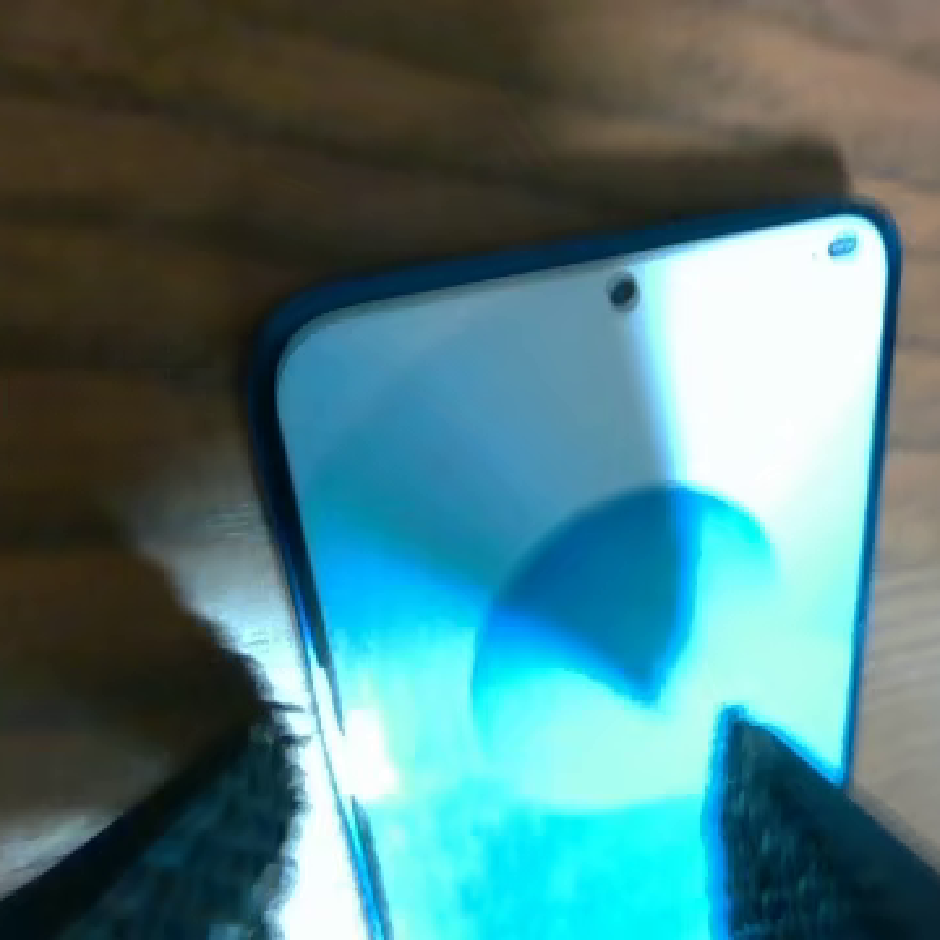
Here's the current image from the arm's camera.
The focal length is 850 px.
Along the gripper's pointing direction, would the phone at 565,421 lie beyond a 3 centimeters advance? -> no
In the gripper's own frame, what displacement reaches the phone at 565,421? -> right by 0.7 centimeters, up by 3.7 centimeters, forward by 1.2 centimeters
